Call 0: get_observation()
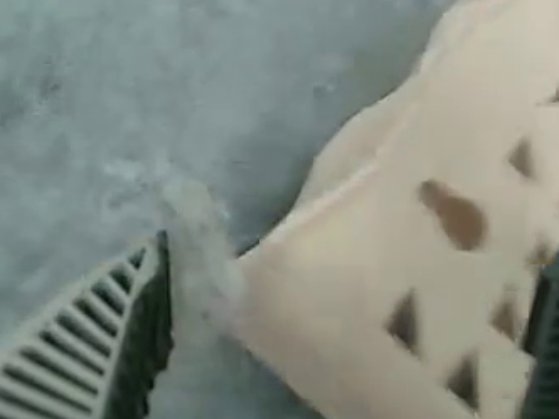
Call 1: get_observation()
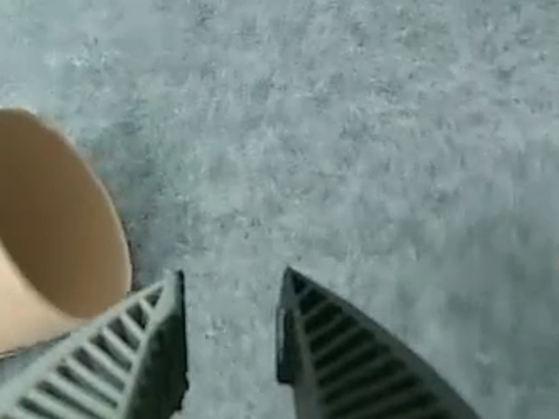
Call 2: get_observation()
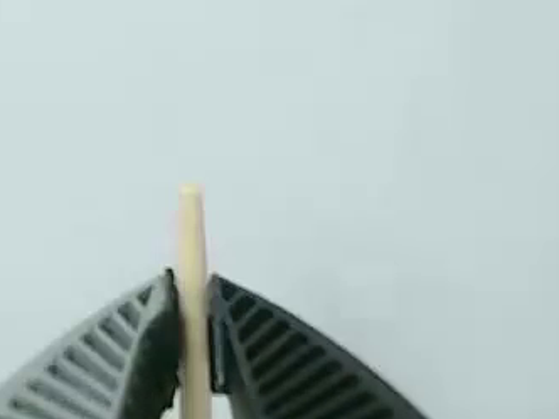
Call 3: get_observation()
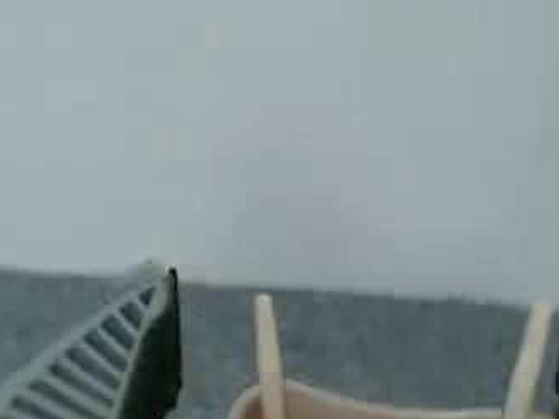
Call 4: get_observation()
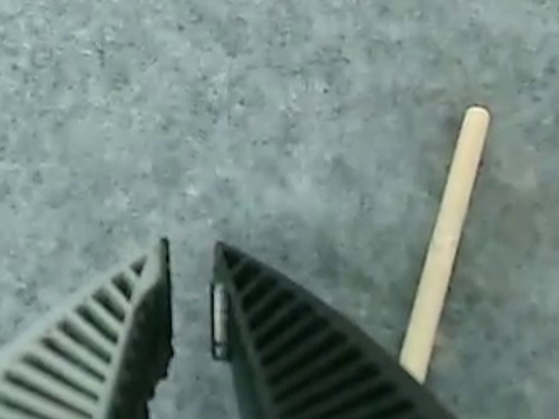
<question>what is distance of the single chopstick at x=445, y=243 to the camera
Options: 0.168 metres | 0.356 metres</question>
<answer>0.168 metres</answer>
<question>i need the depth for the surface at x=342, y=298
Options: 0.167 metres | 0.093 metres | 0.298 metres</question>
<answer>0.167 metres</answer>
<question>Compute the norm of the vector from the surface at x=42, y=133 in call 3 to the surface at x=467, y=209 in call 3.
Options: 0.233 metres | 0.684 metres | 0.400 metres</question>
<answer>0.233 metres</answer>
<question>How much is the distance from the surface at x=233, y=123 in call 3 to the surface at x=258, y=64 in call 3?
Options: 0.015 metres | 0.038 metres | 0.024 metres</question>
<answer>0.038 metres</answer>
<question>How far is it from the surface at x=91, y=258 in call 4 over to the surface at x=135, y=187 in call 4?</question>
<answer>0.018 metres</answer>
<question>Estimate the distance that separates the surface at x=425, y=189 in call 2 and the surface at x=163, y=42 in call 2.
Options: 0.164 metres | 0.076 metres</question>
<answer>0.164 metres</answer>
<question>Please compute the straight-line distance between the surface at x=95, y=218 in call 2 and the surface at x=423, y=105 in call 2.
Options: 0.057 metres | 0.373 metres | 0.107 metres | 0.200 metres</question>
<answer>0.200 metres</answer>
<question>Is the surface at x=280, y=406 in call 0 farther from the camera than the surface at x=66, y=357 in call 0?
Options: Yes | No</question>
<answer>Yes</answer>
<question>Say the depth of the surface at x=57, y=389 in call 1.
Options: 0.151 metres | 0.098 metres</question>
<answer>0.098 metres</answer>
